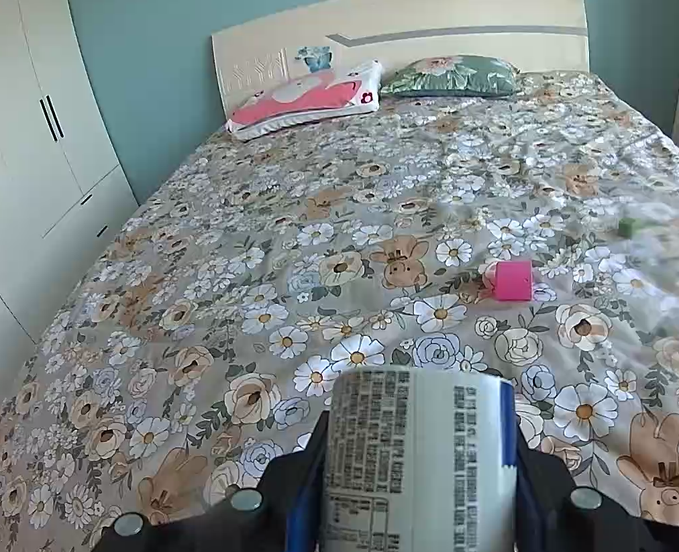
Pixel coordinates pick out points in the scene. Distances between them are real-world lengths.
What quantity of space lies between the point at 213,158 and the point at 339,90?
21.85 inches

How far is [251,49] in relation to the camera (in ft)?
5.877

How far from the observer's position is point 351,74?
1588 mm

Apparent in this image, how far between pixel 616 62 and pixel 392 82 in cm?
113.3

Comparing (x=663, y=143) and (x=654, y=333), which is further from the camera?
(x=663, y=143)

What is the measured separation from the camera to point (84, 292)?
974mm

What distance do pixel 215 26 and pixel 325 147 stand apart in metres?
1.185

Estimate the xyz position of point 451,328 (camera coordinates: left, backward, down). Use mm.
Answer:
(-157, -559, 74)

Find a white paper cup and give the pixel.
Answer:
(416, 492)

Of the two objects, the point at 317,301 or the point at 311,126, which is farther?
the point at 311,126

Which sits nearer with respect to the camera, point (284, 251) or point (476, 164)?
point (284, 251)

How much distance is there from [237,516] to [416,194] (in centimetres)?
89.4

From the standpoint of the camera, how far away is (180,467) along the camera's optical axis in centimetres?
48.4

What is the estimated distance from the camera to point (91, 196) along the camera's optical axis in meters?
2.097

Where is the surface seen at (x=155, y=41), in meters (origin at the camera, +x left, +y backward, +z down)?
(1.080, -1.848, -1.302)

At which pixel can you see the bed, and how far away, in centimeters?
[349,224], 86.6 centimeters

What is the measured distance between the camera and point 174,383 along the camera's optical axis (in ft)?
2.029

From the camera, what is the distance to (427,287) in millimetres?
644

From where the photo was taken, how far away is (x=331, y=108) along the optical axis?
150.5 cm
